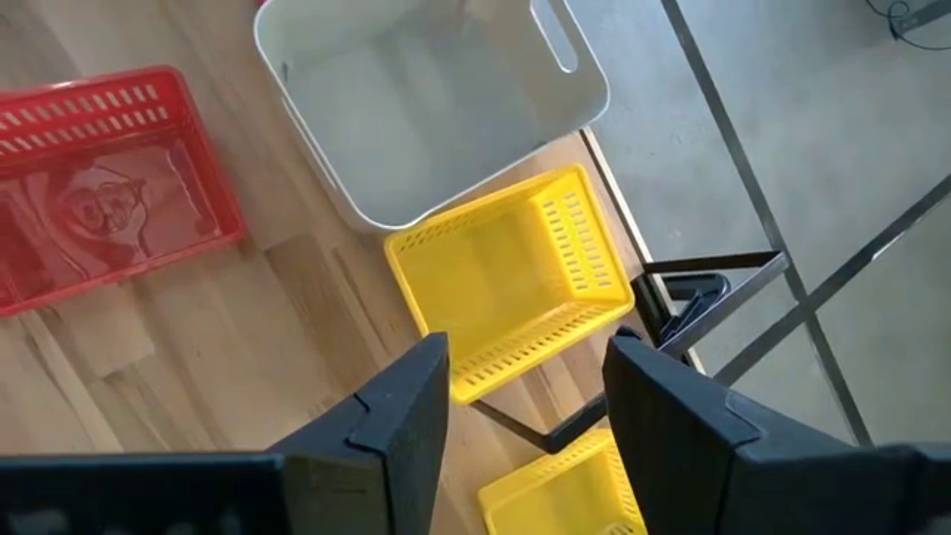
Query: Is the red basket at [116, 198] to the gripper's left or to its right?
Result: Left for the red basket at [116, 198].
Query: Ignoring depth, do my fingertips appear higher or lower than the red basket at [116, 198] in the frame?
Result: In the frame, the fingertips appear lower than the red basket at [116, 198].
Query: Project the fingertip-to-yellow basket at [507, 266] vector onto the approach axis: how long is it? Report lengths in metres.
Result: Close to 0.288m.
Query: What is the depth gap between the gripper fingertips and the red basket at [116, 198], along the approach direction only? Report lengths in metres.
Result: About 0.220m.
